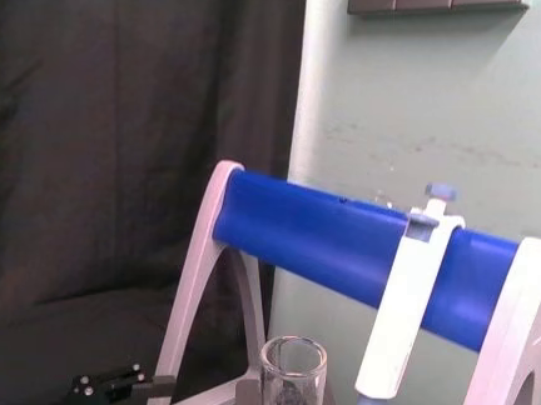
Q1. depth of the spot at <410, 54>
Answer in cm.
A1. The spot at <410, 54> sits about 77.1 cm away.

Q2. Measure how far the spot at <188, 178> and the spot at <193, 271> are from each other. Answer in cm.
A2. It's about 36.2 cm.

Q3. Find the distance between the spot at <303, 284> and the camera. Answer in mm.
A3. It's 971 mm away.

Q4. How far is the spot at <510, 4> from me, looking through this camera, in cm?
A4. 64.6 cm.

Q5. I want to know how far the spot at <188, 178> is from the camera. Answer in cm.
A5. Estimated at 80.8 cm.

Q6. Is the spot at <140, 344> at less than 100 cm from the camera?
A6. yes

